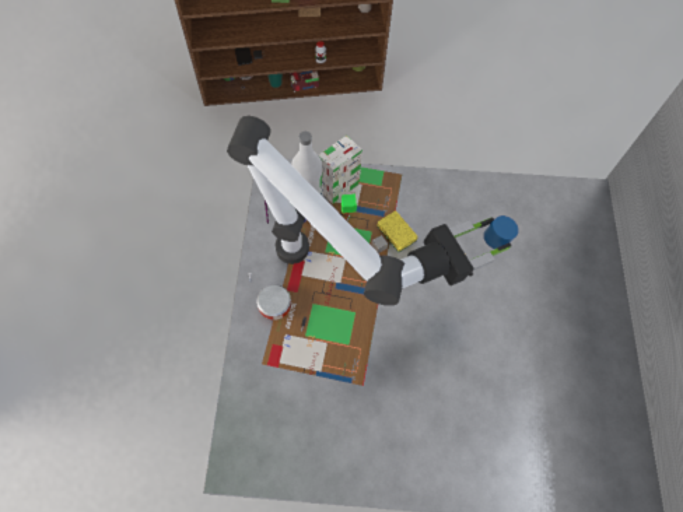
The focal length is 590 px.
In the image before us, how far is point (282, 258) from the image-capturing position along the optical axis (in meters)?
1.547

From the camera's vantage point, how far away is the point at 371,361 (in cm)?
146.2

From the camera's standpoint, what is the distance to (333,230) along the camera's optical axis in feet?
3.677

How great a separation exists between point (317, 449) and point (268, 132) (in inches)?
28.51

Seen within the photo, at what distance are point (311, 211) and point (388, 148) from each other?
5.664 ft

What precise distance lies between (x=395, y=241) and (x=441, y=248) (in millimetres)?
428

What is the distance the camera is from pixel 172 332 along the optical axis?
237.6 cm

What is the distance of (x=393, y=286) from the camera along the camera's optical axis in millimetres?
1097

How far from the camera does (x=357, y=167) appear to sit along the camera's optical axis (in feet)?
5.183

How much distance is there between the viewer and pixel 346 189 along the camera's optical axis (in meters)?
1.638

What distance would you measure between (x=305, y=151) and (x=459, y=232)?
0.434 metres

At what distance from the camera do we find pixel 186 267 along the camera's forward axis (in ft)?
8.191

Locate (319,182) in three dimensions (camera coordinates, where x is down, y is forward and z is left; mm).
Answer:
(-190, 1524, 56)

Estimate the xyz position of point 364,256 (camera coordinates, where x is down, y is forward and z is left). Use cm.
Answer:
(0.1, 111.2, -4.3)

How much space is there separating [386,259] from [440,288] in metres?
0.472

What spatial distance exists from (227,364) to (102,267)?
4.223 feet

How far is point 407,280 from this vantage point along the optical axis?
44.26 inches

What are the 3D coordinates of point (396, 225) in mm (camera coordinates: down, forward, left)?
(-81, 1593, -149)
